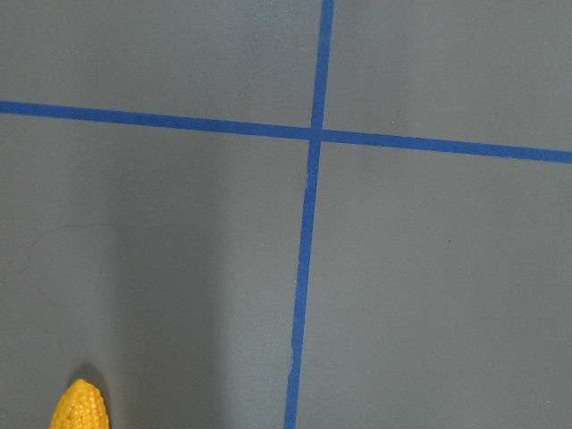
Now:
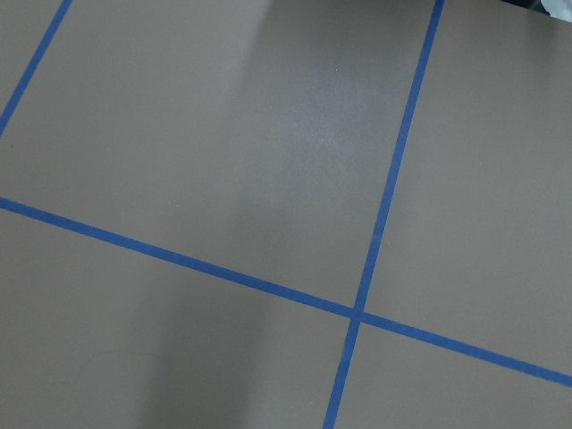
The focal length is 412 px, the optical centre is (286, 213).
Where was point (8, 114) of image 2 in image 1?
out of view
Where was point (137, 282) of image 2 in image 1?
[59, 152]
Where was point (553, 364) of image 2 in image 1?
[544, 142]
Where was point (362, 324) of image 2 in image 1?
[323, 143]
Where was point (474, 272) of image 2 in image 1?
[445, 55]
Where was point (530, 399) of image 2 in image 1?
[520, 184]
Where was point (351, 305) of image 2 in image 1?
[308, 125]
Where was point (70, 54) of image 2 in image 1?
out of view
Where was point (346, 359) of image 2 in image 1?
[312, 184]
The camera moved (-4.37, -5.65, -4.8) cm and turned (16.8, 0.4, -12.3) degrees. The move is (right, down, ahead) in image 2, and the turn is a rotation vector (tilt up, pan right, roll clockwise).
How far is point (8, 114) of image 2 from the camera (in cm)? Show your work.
Same point in image 1: out of view, so can't triangulate
Depth by eye ≈ 42.4 cm
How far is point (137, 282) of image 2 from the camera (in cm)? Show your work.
Same point in image 1: (59, 152)
Lens distortion: small
Without the rotation = (59, 152) rotated by (-16.8, -0.4, 12.3) degrees = (64, 226)
Parallax in x = 64 − 137 = -73 px
Pixels from centre = 64 − 286 = -222 px
Depth = (focal length × move right − pixels from centre × move ahead) ÷ parallax = (412 × (-4.37) − (-222) × (-4.8)) ÷ (-73) = (-1800.44 − 1065.6) ÷ (-73) = -2866.04 ÷ (-73) = 39.3 cm
